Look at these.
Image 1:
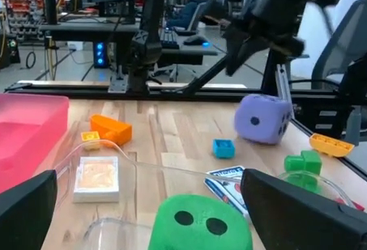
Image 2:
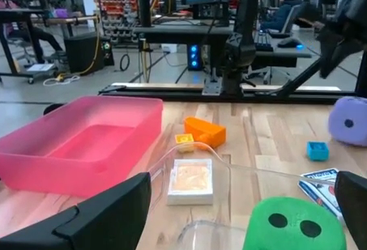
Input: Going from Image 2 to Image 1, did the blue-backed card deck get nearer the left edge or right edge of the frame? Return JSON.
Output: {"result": "left edge"}
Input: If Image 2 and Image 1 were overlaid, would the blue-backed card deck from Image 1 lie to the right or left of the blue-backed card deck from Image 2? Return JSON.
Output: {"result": "left"}
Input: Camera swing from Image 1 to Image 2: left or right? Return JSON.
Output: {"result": "left"}
